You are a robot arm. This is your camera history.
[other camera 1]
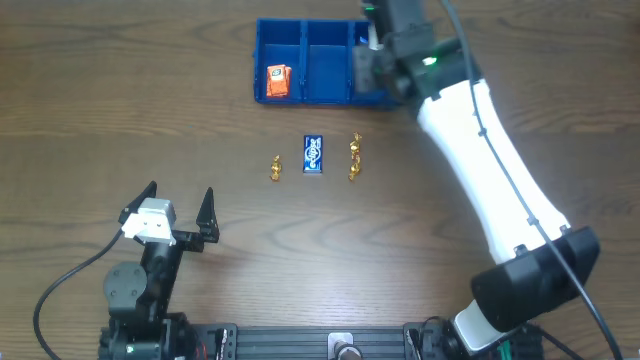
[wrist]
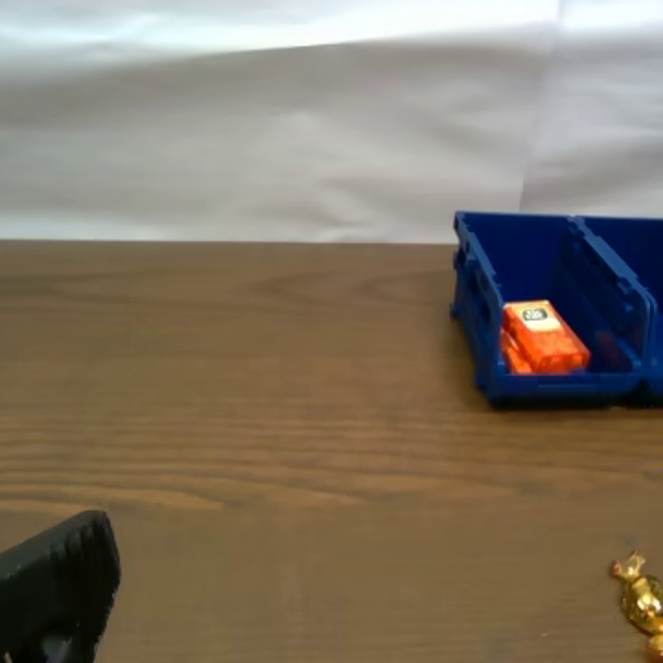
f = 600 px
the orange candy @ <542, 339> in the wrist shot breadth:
51 mm
